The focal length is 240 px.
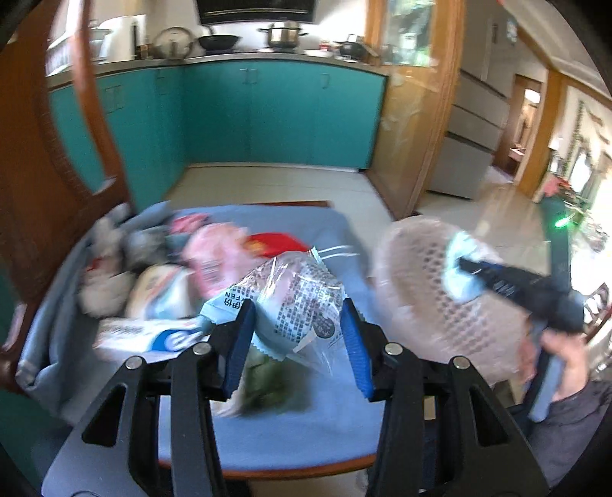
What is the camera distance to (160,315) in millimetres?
220

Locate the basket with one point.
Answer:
[421, 291]

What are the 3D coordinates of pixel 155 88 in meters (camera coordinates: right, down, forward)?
(-0.673, -0.758, 0.782)

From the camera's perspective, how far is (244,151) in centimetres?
146.1

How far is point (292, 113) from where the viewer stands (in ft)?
4.271

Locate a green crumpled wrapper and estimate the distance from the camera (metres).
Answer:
[272, 386], 0.163 metres

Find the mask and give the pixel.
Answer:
(456, 277)

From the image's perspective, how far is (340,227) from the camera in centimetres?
37.4

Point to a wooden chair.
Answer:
(50, 161)

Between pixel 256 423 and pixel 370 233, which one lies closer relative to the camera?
pixel 256 423

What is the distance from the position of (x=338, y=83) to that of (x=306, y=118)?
12.39 inches

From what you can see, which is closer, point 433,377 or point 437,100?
point 433,377

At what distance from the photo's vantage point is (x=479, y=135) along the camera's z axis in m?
1.190

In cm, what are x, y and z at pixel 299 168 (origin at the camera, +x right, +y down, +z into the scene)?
(2.4, -54.8, 157.8)

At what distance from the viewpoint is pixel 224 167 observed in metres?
1.507

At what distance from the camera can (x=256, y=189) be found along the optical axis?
4.323ft

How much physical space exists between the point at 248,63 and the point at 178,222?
129.7 cm

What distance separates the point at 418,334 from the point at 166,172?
4.388 ft

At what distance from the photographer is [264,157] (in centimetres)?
150.0

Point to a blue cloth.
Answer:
[291,424]

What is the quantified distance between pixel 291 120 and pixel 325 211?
3.902 feet

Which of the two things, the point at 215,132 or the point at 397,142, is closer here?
the point at 397,142
